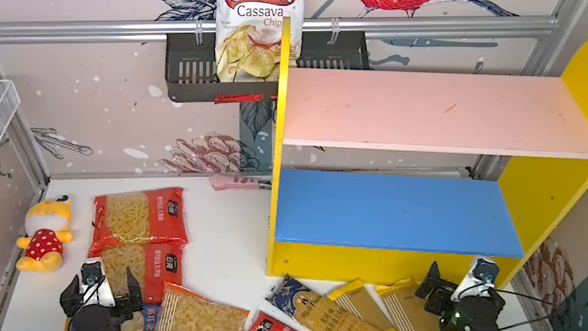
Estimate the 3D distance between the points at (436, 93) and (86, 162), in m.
0.878
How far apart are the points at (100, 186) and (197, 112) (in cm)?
33.2
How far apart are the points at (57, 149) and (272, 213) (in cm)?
66.9
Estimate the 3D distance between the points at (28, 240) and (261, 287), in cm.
54.1
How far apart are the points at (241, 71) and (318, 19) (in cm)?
23.2
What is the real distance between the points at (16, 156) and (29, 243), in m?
0.270
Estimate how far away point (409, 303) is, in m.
0.958
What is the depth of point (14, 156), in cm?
116.7
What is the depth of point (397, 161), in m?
1.264
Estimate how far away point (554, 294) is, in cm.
99.0
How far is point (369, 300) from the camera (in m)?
0.979
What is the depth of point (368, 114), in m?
0.762
